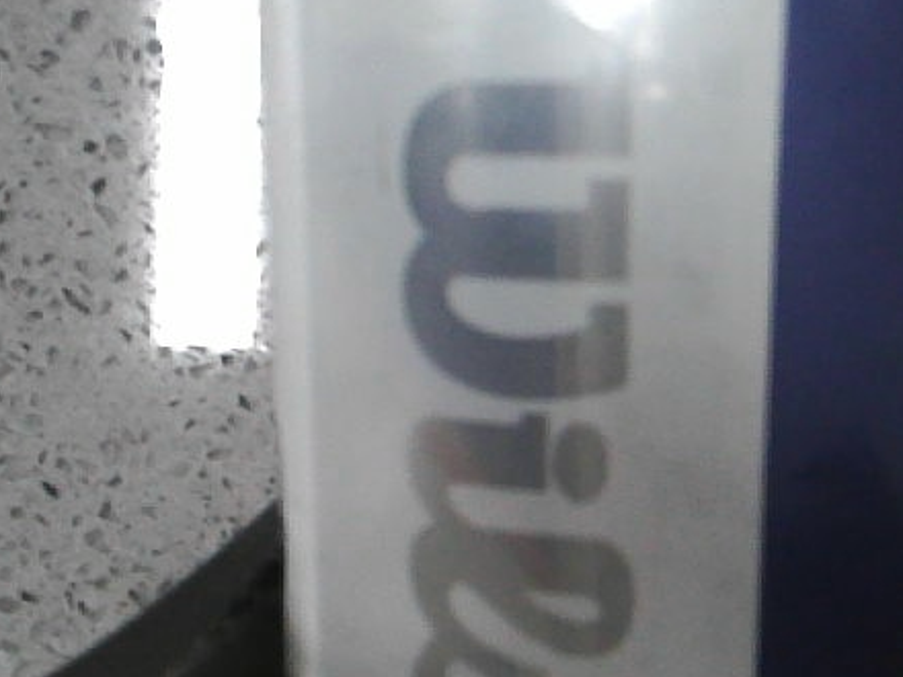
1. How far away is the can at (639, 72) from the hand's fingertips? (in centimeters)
7.1 centimetres
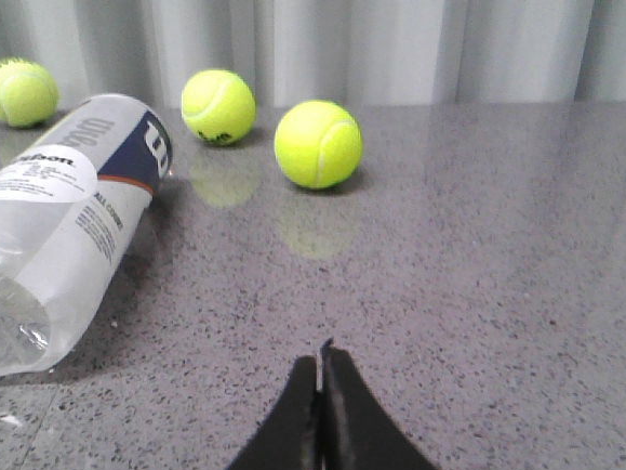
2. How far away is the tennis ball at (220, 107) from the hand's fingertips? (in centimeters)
40.9 centimetres
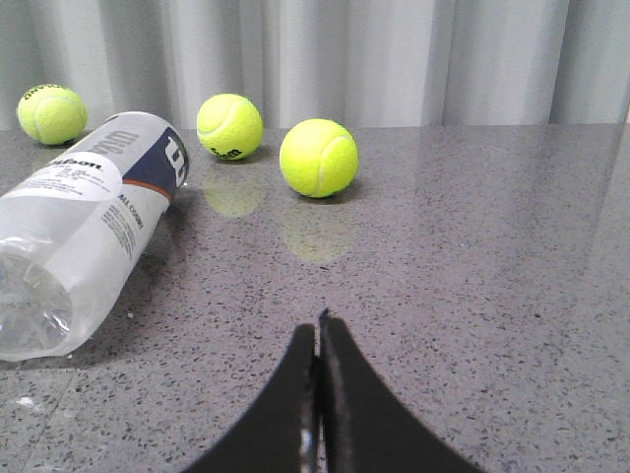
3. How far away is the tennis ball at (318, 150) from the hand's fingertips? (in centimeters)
29.5 centimetres
